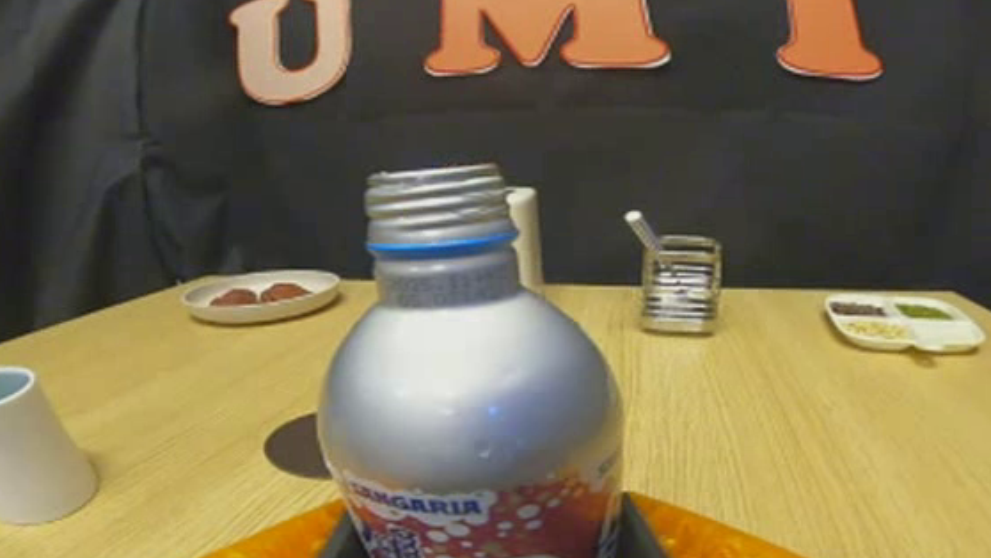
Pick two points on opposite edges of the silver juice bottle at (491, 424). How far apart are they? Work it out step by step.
Physical span ~ 6.1 cm
Opposite edges: (318, 424), (622, 424)
Span in pixels = 622 - 318 = 304 px
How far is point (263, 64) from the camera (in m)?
0.92
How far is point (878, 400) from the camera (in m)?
0.34
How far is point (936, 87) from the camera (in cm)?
63.2
